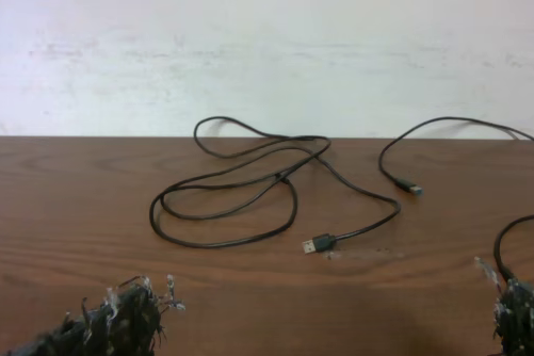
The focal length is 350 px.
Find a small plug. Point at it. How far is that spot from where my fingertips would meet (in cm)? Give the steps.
Where the fingertips would meet: at (318, 317), depth ≈ 9.5 cm
Small plug: at (323, 243), depth ≈ 35.6 cm
Forward = object depth - fingertip depth = 35.6 - 9.5 = 26.1 cm
Right of the fingertips ≈ 0.5 cm
Down from the fingertips ≈ 2.0 cm
Total distance = √(forward² + right² + down²) = √(26.1² + 0.5² + 2.0²) = 26.2 cm
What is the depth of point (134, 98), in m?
0.576
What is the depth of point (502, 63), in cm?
54.9
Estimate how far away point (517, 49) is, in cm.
53.9
